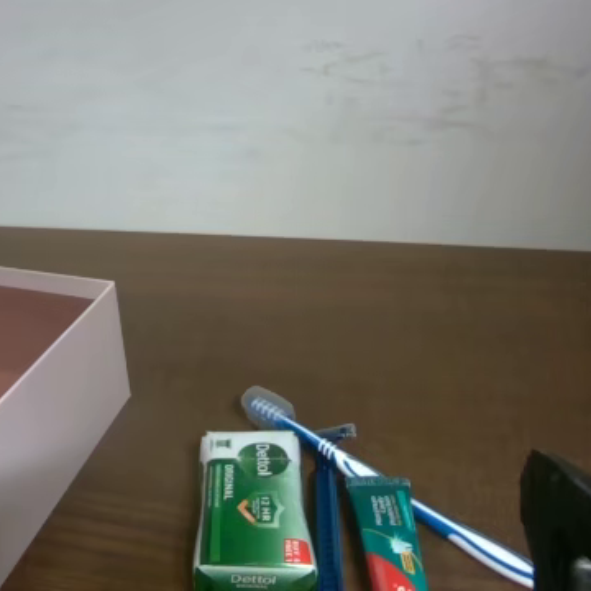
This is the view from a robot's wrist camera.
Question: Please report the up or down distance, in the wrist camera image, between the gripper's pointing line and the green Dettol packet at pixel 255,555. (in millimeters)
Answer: 134 mm down

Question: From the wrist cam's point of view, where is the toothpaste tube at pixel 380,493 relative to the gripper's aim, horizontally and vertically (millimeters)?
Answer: 80 mm right, 142 mm down

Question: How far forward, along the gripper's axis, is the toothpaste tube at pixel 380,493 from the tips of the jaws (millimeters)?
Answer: 140 mm

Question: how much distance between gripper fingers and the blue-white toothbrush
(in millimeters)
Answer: 243 mm

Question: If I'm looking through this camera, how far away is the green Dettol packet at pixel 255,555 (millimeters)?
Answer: 237 mm

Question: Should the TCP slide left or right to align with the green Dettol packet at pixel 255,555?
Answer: Right

